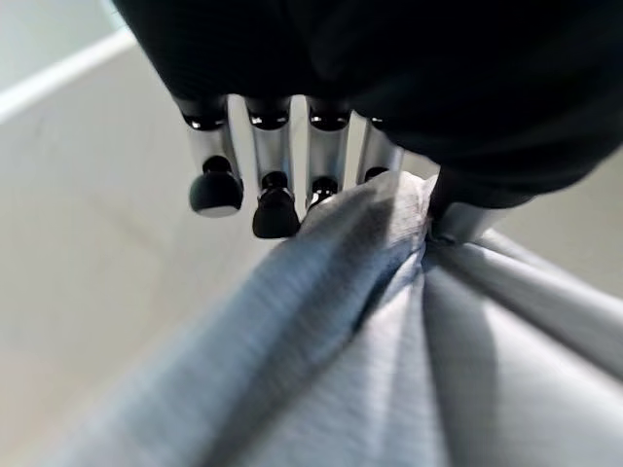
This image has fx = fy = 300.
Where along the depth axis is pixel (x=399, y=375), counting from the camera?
About 7.5 centimeters
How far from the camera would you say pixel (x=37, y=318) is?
About 22.3 centimeters
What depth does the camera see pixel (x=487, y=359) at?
About 7.8 centimeters
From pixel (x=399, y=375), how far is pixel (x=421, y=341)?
About 1.1 centimeters
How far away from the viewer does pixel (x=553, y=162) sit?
About 6.5 centimeters
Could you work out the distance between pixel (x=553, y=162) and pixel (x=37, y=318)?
About 30.8 centimeters
